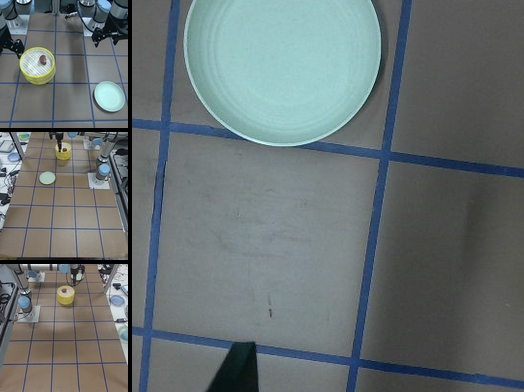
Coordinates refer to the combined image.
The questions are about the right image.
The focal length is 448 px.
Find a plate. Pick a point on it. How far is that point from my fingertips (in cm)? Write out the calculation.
Where the fingertips would meet: at (390, 351), depth ≈ 16.0 cm
Plate: at (284, 47), depth ≈ 47.4 cm
Forward = object depth − fingertip depth = 47.4 − 16.0 = 31.4 cm
Right of the fingertips ≈ -9.0 cm
Down from the fingertips ≈ -20.7 cm
Straight-line distance = √(forward² + right² + down²) = √(31.4² + (-9.0)² + (-20.7)²) = 38.7 cm
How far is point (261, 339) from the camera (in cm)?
51.6
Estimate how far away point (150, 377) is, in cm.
52.5
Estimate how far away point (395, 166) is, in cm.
48.9
